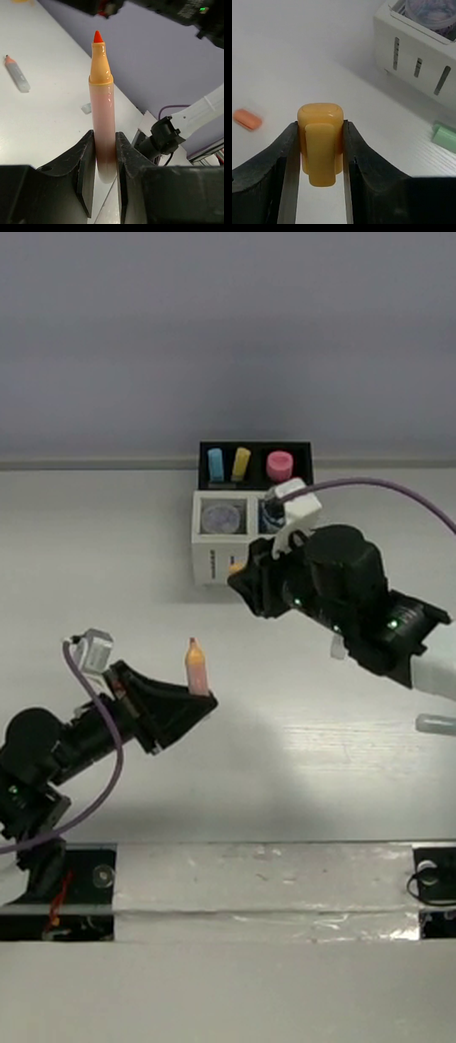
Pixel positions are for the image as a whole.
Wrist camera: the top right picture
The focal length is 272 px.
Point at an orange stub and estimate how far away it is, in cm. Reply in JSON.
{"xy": [247, 118], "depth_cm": 40.1}
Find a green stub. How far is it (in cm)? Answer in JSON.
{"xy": [450, 138], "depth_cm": 33.4}
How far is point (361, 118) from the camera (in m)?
0.39
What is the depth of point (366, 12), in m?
0.45
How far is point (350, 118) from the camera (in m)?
0.39
